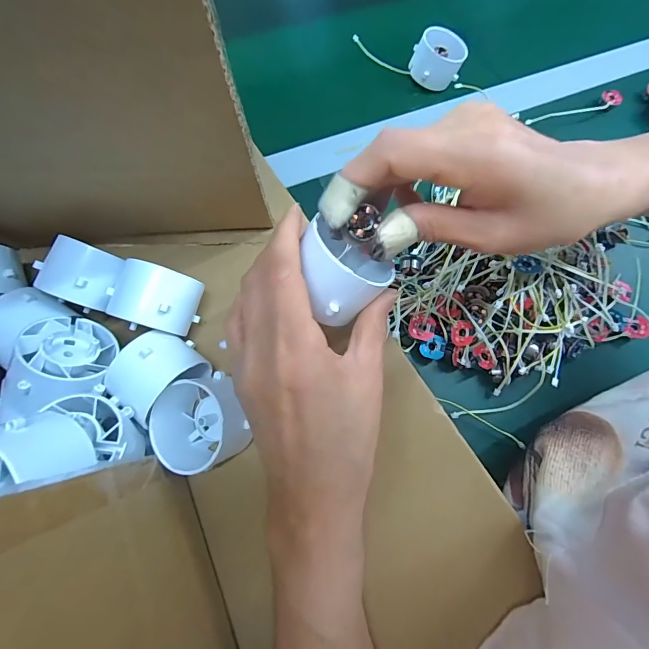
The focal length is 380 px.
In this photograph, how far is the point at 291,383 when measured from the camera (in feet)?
0.501

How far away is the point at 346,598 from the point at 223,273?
0.201m

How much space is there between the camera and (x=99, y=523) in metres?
0.153

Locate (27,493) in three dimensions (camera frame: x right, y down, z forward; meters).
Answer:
(-0.092, 0.052, 0.123)

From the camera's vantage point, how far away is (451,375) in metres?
0.312

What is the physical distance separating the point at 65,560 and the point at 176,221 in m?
0.208

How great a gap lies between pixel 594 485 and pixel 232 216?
0.908 ft

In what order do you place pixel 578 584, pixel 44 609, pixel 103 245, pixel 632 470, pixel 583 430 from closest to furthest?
pixel 44 609 → pixel 578 584 → pixel 632 470 → pixel 583 430 → pixel 103 245

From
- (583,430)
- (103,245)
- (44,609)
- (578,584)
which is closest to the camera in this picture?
(44,609)

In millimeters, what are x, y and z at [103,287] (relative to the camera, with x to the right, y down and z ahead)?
(-136, -24, 234)

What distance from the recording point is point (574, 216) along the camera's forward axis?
0.518 feet

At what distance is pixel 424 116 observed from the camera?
37.7 cm

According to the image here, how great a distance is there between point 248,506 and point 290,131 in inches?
14.17

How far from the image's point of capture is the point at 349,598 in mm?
170

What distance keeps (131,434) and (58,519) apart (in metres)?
0.085

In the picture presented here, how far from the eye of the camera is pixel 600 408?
0.242m

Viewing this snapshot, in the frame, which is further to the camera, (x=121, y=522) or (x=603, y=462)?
(x=603, y=462)

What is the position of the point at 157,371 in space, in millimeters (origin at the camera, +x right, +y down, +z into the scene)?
(-92, 25, 213)

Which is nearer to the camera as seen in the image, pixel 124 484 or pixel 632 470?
pixel 124 484

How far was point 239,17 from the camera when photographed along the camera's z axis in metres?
0.493

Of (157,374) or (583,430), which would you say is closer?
(157,374)

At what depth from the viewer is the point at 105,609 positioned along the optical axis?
13.8 cm

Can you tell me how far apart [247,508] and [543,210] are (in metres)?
0.232
